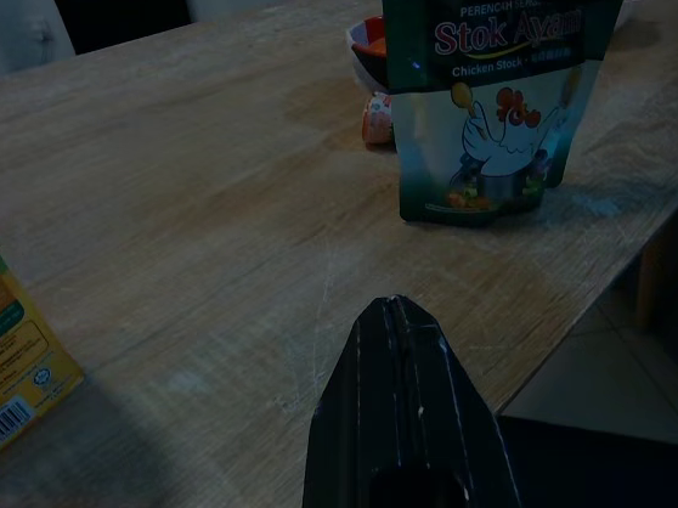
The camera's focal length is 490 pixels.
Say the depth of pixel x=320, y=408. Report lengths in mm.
87 millimetres
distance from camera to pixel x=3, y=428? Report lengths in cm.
22.1 centimetres
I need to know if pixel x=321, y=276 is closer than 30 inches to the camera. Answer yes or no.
yes
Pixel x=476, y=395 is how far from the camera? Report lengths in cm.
7.6 centimetres
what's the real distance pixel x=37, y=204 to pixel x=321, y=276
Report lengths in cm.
24.4 centimetres
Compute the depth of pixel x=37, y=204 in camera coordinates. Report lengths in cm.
37.4 centimetres
